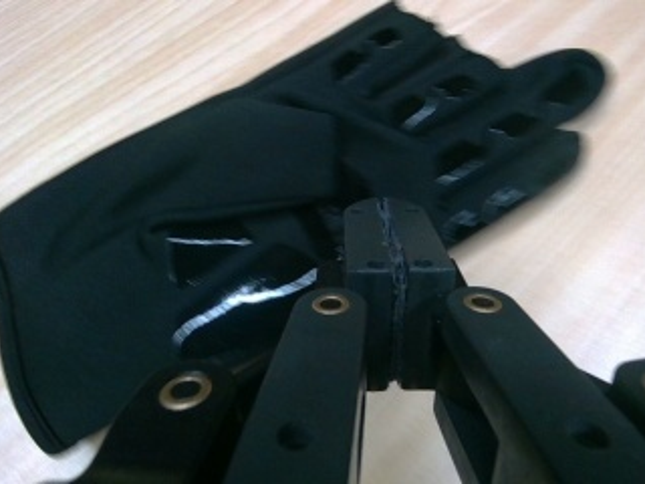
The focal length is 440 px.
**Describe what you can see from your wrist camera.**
A black glove with glossy patches is lying on a light, wood-grained surface. My dark gripper reaches in from the bottom of the view, with its jaws closed together in front of the glove.

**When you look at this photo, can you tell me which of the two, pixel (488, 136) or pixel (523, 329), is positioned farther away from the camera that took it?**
pixel (488, 136)

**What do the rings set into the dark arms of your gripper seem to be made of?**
They seem to be made of a brass-coloured metal.

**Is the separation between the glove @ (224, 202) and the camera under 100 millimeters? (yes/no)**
No

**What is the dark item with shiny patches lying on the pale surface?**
It is a black glove.

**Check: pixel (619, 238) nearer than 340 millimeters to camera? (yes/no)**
Yes

